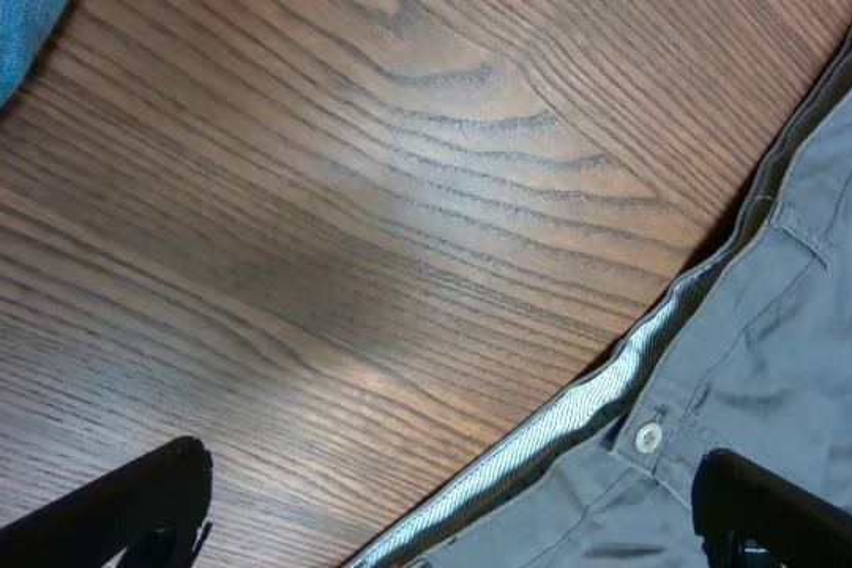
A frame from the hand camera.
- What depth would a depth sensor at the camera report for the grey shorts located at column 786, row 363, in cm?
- 27.1 centimeters
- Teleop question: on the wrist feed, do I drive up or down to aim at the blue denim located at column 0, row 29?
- up
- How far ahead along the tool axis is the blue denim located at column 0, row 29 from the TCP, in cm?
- 7.5 centimeters
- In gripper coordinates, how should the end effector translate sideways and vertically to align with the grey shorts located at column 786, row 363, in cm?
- right: 17.7 centimeters, down: 8.4 centimeters
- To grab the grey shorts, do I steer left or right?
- right
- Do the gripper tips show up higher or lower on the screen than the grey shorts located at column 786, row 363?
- lower
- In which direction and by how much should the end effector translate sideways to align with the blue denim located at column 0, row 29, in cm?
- left: 11.6 centimeters
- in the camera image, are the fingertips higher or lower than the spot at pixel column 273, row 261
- lower
